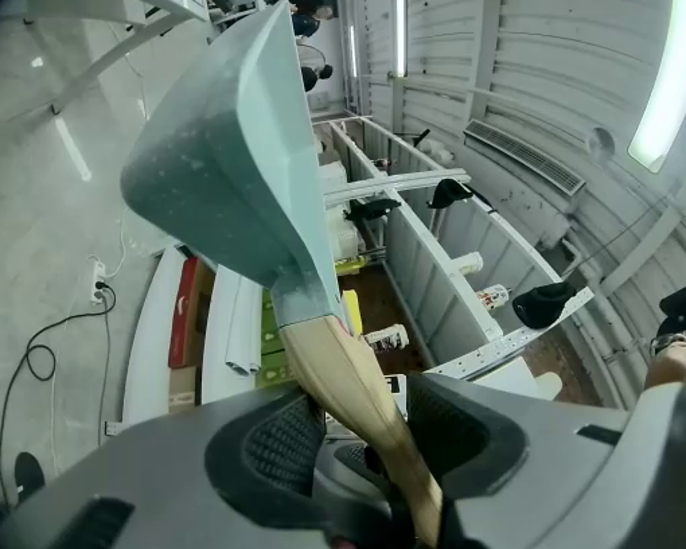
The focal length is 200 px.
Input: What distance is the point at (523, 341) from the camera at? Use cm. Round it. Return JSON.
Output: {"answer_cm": 47}
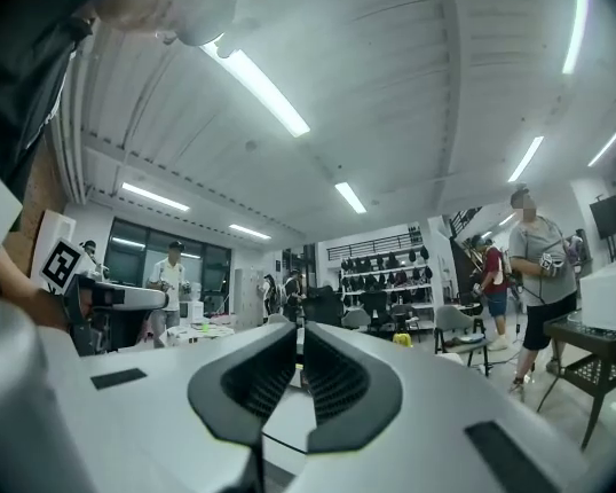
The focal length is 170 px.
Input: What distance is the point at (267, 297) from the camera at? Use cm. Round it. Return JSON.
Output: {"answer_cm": 438}
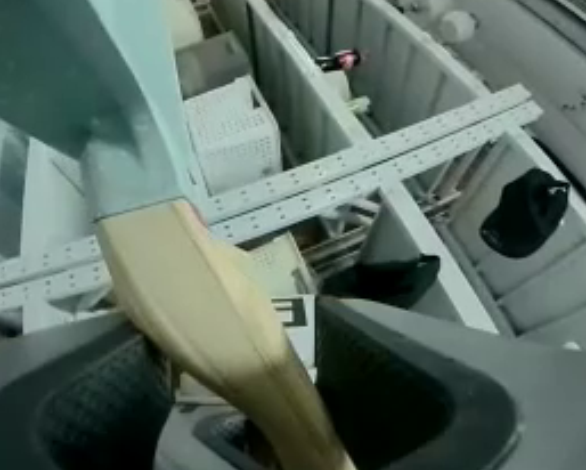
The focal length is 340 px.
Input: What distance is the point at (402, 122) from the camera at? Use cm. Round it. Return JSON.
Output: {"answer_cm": 126}
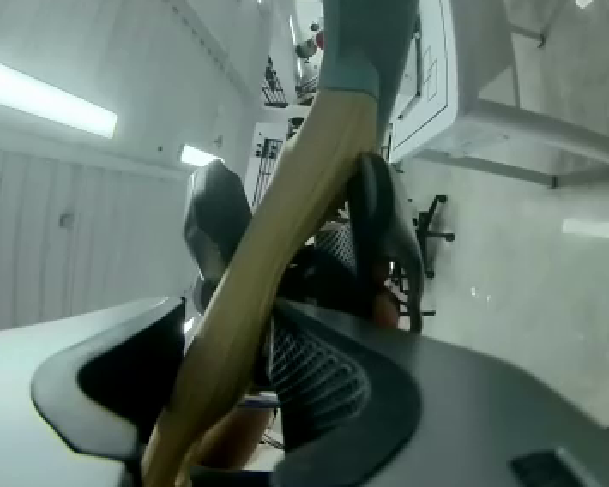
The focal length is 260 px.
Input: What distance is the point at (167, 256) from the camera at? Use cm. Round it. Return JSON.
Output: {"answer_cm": 330}
